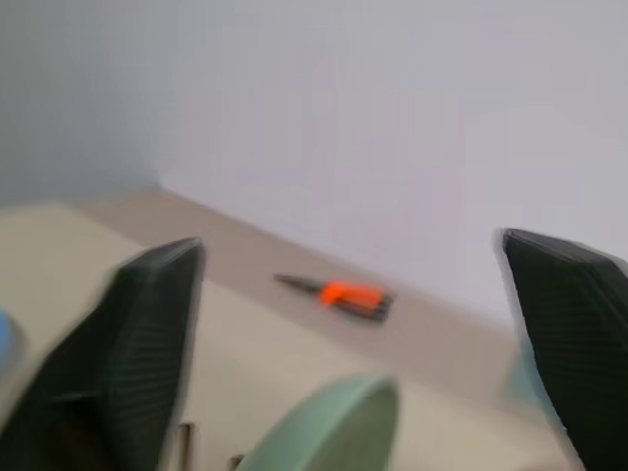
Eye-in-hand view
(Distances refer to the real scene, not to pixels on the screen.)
line length point [277, 230] to point [191, 308] = 68.2 cm
point [325, 290] camera range = 60.6 cm
point [277, 230] distance to camera = 77.0 cm
point [191, 308] z distance from camera = 9.0 cm
camera distance point [374, 327] minus point [614, 324] = 48.3 cm
point [376, 300] depth from viewpoint = 60.9 cm
